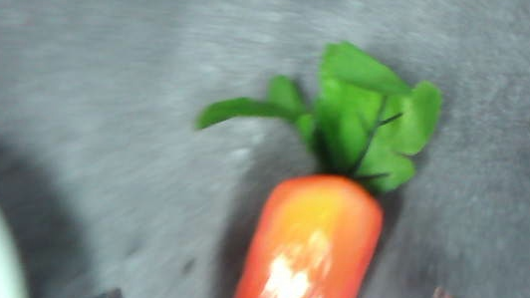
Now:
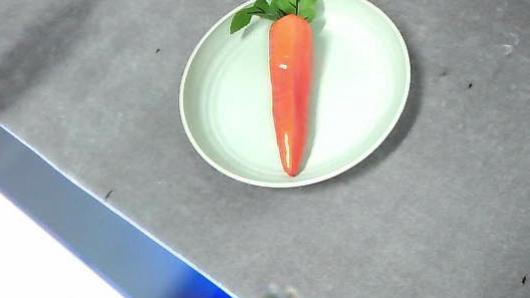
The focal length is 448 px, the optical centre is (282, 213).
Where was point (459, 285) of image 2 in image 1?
out of view
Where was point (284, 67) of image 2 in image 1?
out of view
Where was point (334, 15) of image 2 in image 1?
out of view
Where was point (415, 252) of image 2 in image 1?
out of view
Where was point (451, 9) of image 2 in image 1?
[118, 95]
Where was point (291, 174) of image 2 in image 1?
out of view
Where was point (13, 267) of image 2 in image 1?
out of view
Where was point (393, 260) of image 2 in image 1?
out of view
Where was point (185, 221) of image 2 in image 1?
out of view
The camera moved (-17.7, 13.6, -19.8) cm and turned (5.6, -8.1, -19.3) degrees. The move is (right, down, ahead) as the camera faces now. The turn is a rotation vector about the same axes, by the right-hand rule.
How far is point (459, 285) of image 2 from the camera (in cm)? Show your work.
Same point in image 1: out of view, so can't triangulate
Depth ~ 32.5 cm
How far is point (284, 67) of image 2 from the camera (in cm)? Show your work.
Same point in image 1: out of view, so can't triangulate
Depth ~ 37.9 cm
